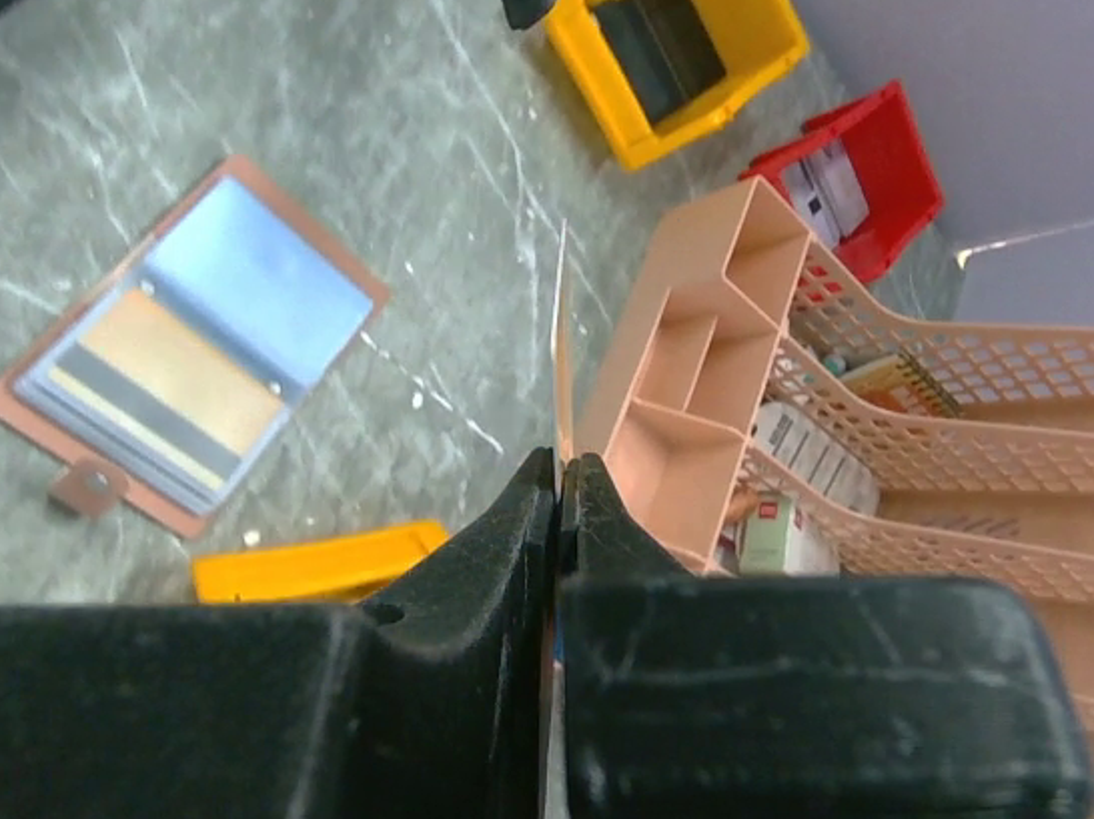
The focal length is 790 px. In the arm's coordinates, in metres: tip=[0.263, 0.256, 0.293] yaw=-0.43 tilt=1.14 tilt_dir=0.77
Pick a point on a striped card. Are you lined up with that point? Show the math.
Striped card: at (157, 395)
Spot straight below the gripper: (221, 463)
Error right in the picture ≈ -0.028 m
Error up in the picture ≈ 0.030 m
Picture right, in the arm's axes = (cos(yaw), sin(yaw)) = (cos(-0.43), sin(-0.43)) = (0.909, -0.417)
Picture up, in the arm's axes = (-sin(yaw), cos(yaw)) = (0.417, 0.909)
Move = error right * picture right + error up * picture up = -0.028 * (0.909, -0.417) + 0.030 * (0.417, 0.909) = (-0.013, 0.039) m
Goal = tip + move = (0.263, 0.256) + (-0.013, 0.039) = (0.250, 0.295) m
Distance to move = sqrt((-0.013)^2 + 0.039^2) = 0.041 m
Lined up (within 0.02 m)? 0.041 >= 0.02, so no
